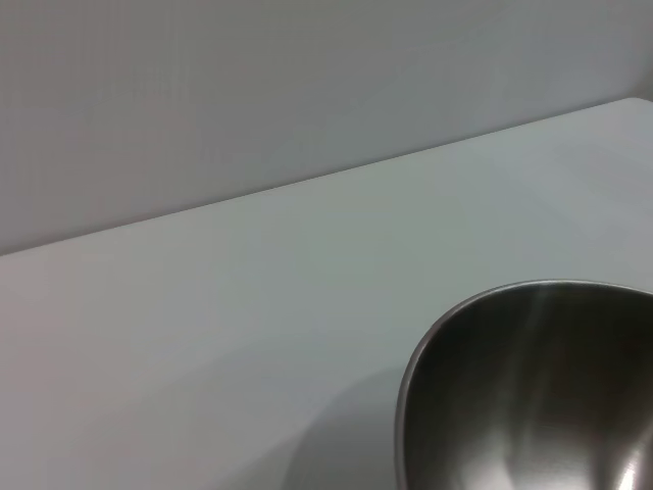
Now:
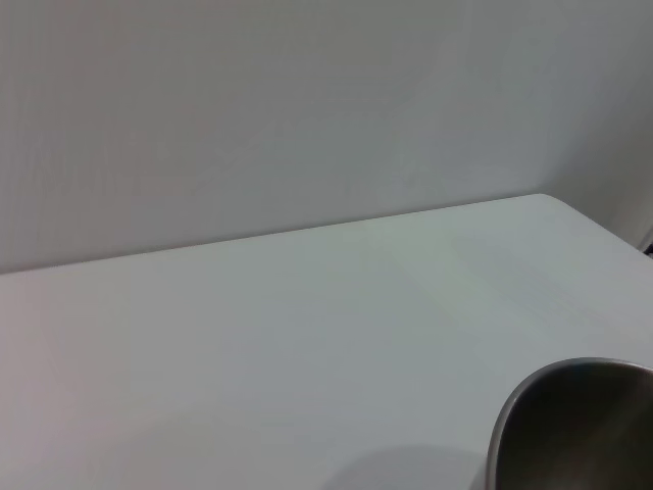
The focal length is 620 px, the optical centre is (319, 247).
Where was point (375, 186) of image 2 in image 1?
[470, 106]
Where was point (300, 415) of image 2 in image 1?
[436, 303]
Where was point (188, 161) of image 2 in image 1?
[311, 101]
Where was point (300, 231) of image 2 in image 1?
[405, 156]
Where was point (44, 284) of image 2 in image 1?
[210, 218]
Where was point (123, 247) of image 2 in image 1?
[264, 183]
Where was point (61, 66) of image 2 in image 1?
[214, 31]
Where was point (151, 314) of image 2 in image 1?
[298, 234]
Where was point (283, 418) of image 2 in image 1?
[422, 305]
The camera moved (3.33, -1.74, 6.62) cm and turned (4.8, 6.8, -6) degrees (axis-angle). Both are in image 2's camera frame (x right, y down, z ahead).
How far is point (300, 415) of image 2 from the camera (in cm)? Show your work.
Same point in image 1: (436, 303)
Lens distortion: small
Without the rotation = (436, 303) rotated by (-4.8, -6.8, 6) degrees = (353, 363)
Disparity in x = 353 − 300 = 53 px
Pixels from centre = 353 − 319 = 34 px
Depth = (focal length × move right − pixels from centre × move ahead) / disparity = (620 × 3.33 − 34 × 6.62) / 53 = (2064.6 − 225.08) / 53 = 1839.52 / 53 = 34.7 cm
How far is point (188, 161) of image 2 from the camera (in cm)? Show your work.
Same point in image 1: (311, 101)
Lens distortion: small
Without the rotation = (311, 101) rotated by (-4.8, -6.8, 6) degrees = (250, 150)
Disparity in x = 250 − 188 = 62 px
Pixels from centre = 250 − 319 = -69 px
Depth = (focal length × move right − pixels from centre × move ahead) / disparity = (620 × 3.33 − (-69) × 6.62) / 62 = (2064.6 − (-456.78)) / 62 = 2521.38 / 62 = 40.7 cm
